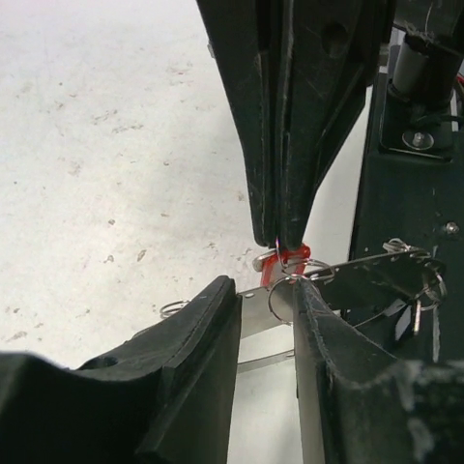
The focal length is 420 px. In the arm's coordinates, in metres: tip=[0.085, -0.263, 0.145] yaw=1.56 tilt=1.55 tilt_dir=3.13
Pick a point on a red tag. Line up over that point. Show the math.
Red tag: pixel (296, 256)
Spot straight below the gripper: (257, 403)
Offset right in the image ≈ 0.013 m
Offset up in the image ≈ 0.021 m
Image right, in the arm's axes = (cos(yaw), sin(yaw)) = (cos(1.56), sin(1.56)) = (0.011, 1.000)
Image up, in the arm's axes = (-sin(yaw), cos(yaw)) = (-1.000, 0.011)
Move = offset right · image right + offset up · image up = 0.013 · (0.011, 1.000) + 0.021 · (-1.000, 0.011) = (-0.021, 0.013) m
Target = tip + move = (0.085, -0.263) + (-0.021, 0.013) = (0.064, -0.250) m
Distance to move = √((-0.021)² + 0.013²) = 0.025 m
Lined up before moving (within 0.02 m)? 0.025 ≥ 0.02, so no
